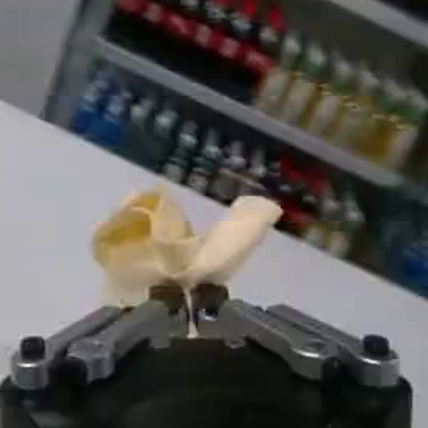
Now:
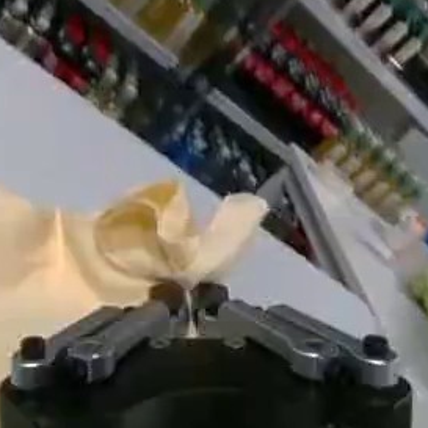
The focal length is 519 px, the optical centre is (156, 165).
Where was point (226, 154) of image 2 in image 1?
out of view
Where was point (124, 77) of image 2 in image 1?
[344, 204]
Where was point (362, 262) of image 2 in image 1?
out of view
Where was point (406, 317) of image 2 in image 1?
out of view
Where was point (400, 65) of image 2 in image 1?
out of view
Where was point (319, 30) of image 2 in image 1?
out of view
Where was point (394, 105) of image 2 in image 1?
out of view
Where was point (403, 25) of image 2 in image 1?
out of view
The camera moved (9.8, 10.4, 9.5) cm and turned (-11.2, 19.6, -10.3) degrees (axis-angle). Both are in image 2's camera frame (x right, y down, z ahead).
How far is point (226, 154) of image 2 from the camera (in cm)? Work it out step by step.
Match in image 1: out of view, so can't triangulate
Depth ≈ 153.1 cm
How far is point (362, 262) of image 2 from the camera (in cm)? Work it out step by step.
Match in image 1: out of view, so can't triangulate
Depth ≈ 101.1 cm
